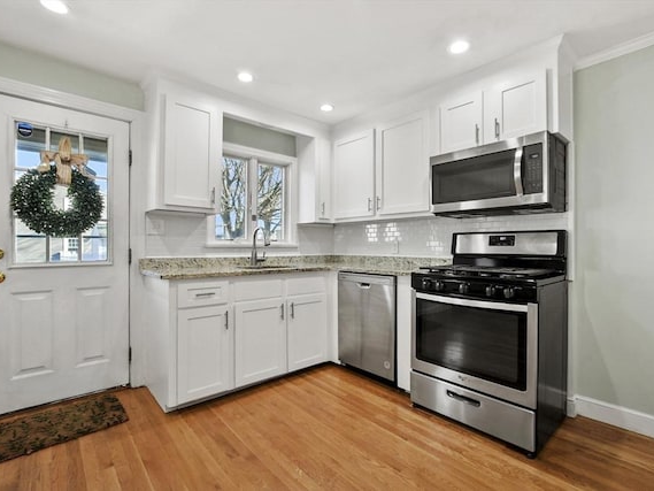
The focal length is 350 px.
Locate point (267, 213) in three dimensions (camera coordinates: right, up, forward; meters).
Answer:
(-0.63, 0.34, 3.73)

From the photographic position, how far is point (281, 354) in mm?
2949

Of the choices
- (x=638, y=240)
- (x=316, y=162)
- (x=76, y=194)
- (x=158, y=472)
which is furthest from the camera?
(x=316, y=162)

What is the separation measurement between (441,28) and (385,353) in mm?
2293

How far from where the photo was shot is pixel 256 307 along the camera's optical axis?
9.17 ft

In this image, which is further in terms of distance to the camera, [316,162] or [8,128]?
[316,162]

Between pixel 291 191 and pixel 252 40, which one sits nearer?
pixel 252 40

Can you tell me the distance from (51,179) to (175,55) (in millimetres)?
1209

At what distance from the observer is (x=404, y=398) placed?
261 centimetres

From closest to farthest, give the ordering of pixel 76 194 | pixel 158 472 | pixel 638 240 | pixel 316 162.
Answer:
pixel 158 472
pixel 638 240
pixel 76 194
pixel 316 162

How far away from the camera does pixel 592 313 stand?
2326 millimetres

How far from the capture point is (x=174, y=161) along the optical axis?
2.74 m

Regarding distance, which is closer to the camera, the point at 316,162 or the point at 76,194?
the point at 76,194

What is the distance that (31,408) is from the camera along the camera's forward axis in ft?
8.02

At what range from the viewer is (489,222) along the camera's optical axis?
8.94ft

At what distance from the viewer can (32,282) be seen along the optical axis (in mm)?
2458

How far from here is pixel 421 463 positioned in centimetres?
182

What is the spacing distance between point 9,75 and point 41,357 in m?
1.92

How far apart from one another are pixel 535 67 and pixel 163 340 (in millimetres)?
3064

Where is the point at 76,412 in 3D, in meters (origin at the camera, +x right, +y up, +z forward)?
(-1.66, -1.11, 2.37)

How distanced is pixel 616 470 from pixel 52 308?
11.7ft

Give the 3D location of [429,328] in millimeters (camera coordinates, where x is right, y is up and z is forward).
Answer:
(707, -571, 2407)

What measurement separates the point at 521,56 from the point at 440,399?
232 cm
